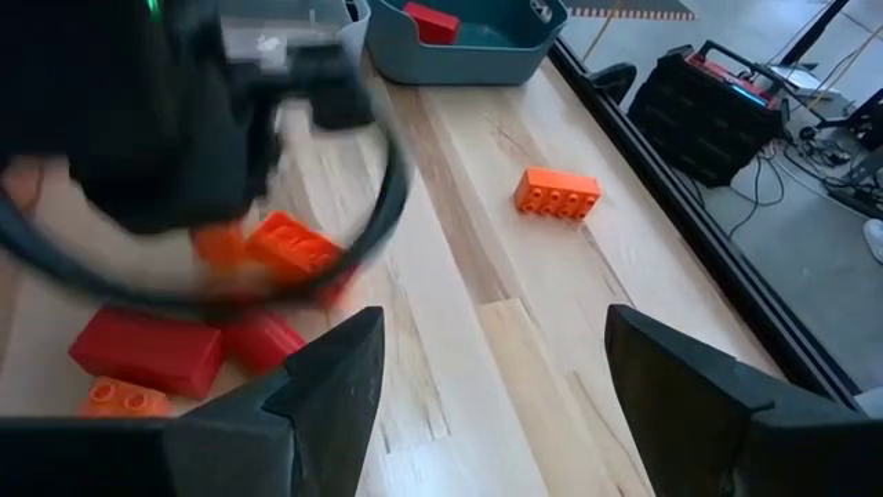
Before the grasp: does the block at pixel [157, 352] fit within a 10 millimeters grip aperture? No
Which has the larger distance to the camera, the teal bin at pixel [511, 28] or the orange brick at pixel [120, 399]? The teal bin
